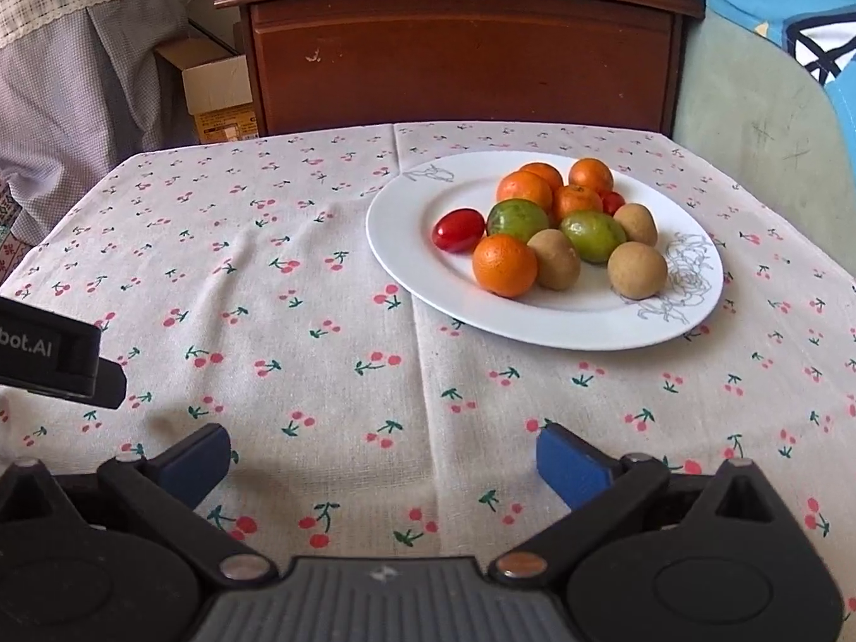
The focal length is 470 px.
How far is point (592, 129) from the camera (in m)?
0.407
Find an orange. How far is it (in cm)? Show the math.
Pixel: (502, 262)
Edges: (474, 250), (534, 280)
Apparent span = √((534 − 474)² + (280 − 250)²) = 67 px
Real span ≈ 3.0 cm
Depth = focal length × real span ÷ apparent span = 470 × 3.0 ÷ 67 = 21.0 cm
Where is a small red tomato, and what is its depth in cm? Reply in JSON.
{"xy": [460, 230], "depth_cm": 23.3}
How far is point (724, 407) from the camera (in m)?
0.153
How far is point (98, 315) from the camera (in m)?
0.228
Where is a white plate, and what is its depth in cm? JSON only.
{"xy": [586, 316], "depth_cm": 19.1}
